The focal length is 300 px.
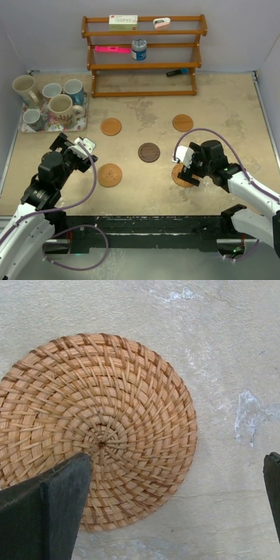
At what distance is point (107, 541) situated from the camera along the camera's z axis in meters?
0.176

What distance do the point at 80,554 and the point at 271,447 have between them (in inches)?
5.39

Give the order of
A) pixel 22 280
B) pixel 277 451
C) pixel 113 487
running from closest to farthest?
pixel 22 280 → pixel 113 487 → pixel 277 451

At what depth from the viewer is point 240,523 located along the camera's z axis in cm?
19.5

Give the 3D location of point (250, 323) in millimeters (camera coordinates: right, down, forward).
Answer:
(65, -57, 168)

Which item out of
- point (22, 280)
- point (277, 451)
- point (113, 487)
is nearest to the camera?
point (22, 280)

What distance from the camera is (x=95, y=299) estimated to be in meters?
0.149

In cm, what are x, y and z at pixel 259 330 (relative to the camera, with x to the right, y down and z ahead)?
(7.2, -5.3, 17.1)

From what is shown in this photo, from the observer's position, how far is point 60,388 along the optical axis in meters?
0.150

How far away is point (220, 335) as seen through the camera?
16.6cm

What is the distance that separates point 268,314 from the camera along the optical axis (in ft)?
0.557

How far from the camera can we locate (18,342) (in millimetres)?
146

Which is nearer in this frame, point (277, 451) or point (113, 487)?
point (113, 487)

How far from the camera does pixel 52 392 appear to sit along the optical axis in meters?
0.150

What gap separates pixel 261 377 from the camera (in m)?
0.177

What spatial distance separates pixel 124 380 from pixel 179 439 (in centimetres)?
4.6

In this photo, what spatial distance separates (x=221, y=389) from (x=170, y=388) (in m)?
0.033

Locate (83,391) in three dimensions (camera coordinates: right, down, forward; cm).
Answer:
(-2.7, -1.4, 15.3)

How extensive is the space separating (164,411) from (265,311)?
0.282 feet

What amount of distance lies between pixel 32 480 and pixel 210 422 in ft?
0.344

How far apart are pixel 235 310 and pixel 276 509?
11.0cm

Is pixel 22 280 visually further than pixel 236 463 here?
No
